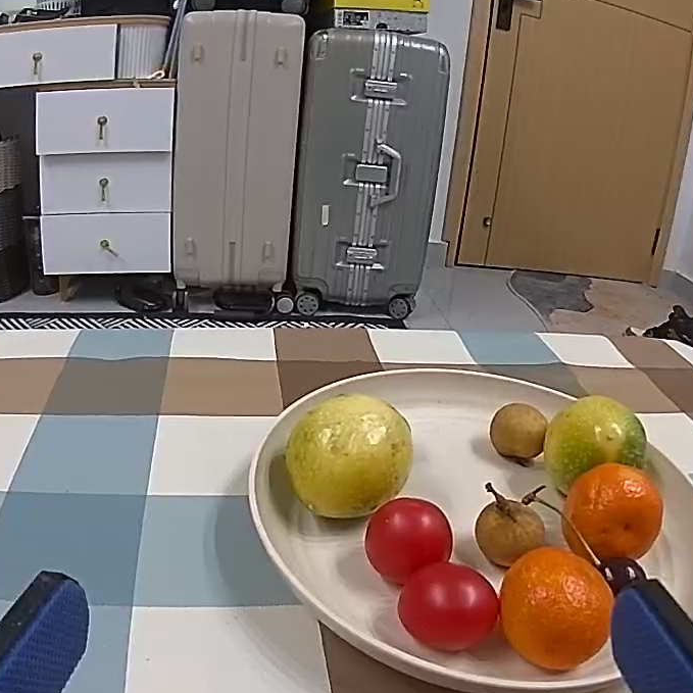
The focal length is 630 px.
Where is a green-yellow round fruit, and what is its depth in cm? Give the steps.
Location: (350, 450)
Endpoints: (285, 456), (411, 456)
Size in pixels = 411 - 285 = 126 px
Real size ≈ 4.8 cm
Depth = focal length · real size / size in pixels = 630 · 4.8 / 126 = 24.0 cm
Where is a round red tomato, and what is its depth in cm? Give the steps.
Location: (406, 533)
Endpoints: (367, 558), (444, 515)
Size in pixels = √((444 - 367)² + (558 - 515)²) = 88 px
Real size ≈ 3.0 cm
Depth = focal length · real size / size in pixels = 630 · 3.0 / 88 = 21.5 cm
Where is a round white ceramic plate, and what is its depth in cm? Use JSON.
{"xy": [446, 408], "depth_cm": 32.4}
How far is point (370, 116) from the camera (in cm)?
137.8
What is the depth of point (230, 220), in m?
1.487
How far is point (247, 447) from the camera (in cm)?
29.8
